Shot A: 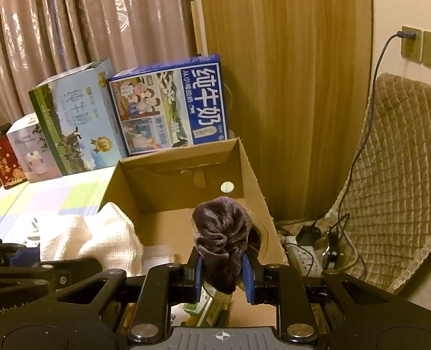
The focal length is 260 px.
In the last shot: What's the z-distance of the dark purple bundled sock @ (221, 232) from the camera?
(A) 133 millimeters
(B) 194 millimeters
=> A
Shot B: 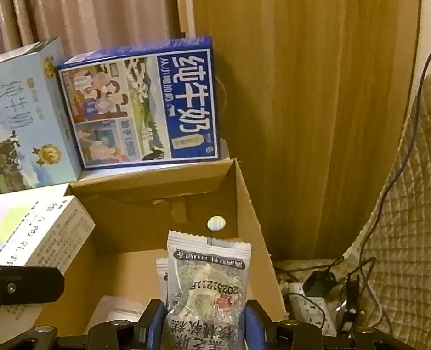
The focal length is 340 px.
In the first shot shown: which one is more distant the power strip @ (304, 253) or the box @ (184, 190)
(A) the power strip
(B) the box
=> A
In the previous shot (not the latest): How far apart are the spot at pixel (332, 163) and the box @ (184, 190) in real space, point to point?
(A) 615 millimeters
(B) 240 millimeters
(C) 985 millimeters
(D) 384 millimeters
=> A
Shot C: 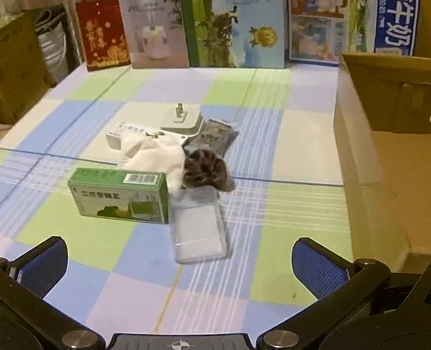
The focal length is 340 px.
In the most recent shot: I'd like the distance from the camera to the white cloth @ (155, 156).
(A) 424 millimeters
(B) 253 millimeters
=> A
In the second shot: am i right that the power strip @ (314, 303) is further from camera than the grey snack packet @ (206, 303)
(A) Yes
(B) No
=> A
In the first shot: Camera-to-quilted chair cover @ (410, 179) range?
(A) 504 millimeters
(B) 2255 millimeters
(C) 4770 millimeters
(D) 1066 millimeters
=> A
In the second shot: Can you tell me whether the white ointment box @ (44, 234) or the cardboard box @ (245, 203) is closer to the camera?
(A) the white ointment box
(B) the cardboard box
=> A
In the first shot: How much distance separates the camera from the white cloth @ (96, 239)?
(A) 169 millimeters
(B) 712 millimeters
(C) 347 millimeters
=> A
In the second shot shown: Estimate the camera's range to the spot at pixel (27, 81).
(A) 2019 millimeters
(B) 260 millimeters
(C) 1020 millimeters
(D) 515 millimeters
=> D
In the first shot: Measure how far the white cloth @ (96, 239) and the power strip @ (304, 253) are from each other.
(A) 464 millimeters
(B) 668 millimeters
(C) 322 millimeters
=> B
